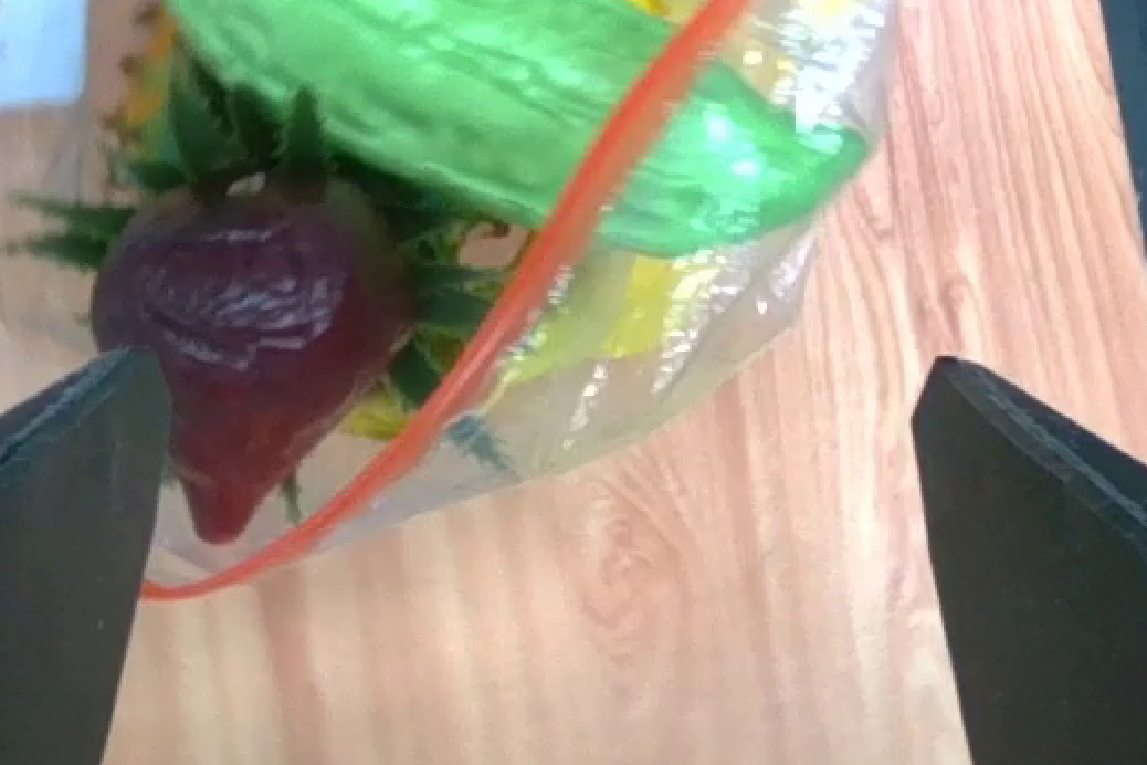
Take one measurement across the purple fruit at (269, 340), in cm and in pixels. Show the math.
Actual size ≈ 4.5 cm
Opposite edges: (193, 194), (322, 439)
Size in pixels = √((322 − 193)² + (439 − 194)²) = 277 px
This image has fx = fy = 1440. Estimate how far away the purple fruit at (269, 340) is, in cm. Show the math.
Distance from the camera = focal length × actual size ÷ size in pixels = 1440 × 4.5 ÷ 277 = 23.4 cm
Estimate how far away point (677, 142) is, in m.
0.239
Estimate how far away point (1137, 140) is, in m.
0.432
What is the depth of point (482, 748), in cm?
41.7
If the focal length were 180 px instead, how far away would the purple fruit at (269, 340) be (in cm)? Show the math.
Distance from the camera = focal length × actual size ÷ size in pixels = 180 × 4.5 ÷ 277 = 2.9 cm
